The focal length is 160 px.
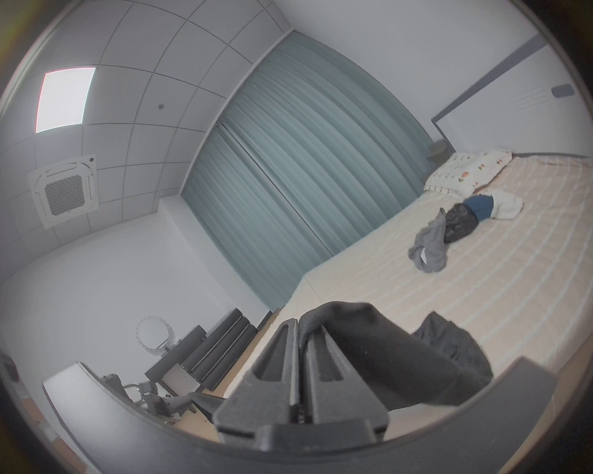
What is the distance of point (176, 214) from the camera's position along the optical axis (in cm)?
246.6

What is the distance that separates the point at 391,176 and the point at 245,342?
295.0 cm

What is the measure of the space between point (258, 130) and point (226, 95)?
0.77 meters

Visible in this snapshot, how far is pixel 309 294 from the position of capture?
1230mm

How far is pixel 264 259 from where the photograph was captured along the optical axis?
2430 mm

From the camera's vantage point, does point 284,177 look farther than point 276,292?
No

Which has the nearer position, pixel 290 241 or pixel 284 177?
pixel 284 177

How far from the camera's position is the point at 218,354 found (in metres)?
1.76

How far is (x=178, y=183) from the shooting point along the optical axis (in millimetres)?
2453

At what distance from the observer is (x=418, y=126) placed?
1178mm

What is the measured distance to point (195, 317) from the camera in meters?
2.11

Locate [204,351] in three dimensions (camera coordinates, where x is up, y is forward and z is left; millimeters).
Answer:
(-1524, 1678, 1216)

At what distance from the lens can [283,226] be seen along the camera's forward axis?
2.12 metres

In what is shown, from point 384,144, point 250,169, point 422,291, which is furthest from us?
point 250,169

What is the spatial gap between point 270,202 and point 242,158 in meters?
0.75

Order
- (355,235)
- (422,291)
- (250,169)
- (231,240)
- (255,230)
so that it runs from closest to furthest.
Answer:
(422,291), (355,235), (250,169), (255,230), (231,240)

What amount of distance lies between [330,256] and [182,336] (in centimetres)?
244.9

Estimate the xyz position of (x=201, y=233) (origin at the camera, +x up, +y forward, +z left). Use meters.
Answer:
(0.073, 2.653, 1.720)

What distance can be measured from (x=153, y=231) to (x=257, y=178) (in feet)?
7.25

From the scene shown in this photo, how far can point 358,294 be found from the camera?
76.6 cm

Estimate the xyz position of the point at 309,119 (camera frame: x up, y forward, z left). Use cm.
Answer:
(132.2, 154.5, -15.8)

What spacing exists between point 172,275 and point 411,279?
3.04 m

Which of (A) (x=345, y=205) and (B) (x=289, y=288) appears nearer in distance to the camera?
(A) (x=345, y=205)
